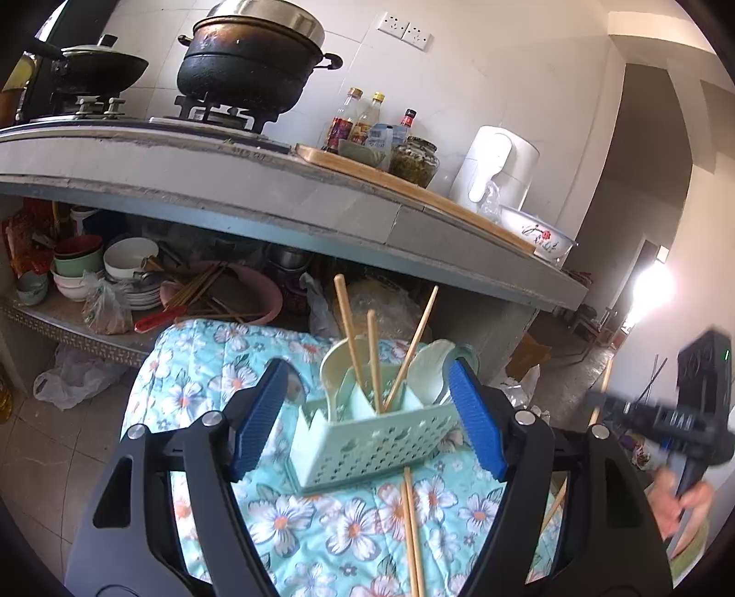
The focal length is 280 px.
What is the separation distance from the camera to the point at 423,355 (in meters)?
0.293

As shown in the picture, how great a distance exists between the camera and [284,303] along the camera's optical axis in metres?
0.702

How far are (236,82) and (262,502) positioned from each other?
0.575 meters

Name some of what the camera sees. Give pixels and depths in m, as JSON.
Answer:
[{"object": "jar", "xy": [414, 161], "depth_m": 0.654}, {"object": "floral quilt", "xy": [294, 519], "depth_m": 0.208}, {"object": "pale green perforated caddy", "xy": [377, 441], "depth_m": 0.237}, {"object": "grey counter", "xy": [276, 198], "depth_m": 0.295}, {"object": "white appliance", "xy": [501, 166], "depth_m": 0.655}, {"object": "black pot", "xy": [248, 64], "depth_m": 0.315}]

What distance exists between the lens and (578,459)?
0.061 meters

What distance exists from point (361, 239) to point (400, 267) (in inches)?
4.35

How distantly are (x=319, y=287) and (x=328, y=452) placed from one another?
0.498 meters

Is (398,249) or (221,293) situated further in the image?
(221,293)

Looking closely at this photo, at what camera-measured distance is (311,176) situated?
29.6 cm

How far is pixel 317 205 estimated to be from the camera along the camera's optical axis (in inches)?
12.39

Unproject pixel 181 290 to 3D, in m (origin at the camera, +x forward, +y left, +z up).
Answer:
(0.475, 0.376, 0.003)

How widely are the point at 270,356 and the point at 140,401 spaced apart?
0.207 metres

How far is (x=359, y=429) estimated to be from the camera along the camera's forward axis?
0.684 feet

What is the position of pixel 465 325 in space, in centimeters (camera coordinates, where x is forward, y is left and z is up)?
(71.2, -25.2, -8.8)

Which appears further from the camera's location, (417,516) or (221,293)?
(221,293)

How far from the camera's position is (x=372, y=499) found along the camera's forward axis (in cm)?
25.8

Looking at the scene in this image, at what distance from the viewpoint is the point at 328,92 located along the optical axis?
68.5 cm

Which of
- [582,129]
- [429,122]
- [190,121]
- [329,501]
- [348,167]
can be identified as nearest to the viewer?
[329,501]
